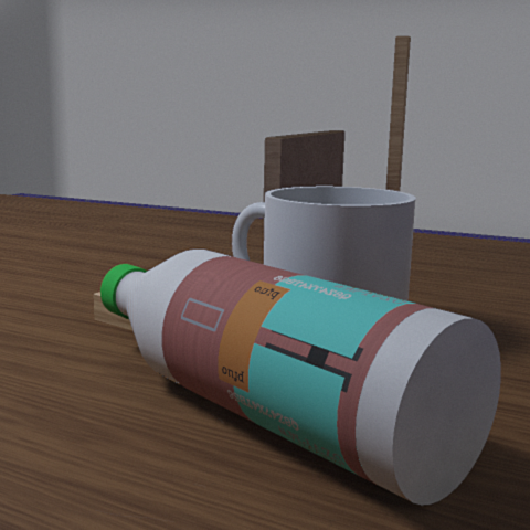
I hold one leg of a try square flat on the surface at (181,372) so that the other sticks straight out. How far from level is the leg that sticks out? about 24 degrees
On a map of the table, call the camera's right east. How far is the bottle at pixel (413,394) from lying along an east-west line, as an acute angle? about 46 degrees
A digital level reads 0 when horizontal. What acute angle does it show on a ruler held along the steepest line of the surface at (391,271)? about 90 degrees
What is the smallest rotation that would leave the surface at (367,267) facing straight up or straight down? about 90 degrees
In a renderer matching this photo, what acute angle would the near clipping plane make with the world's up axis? about 13 degrees
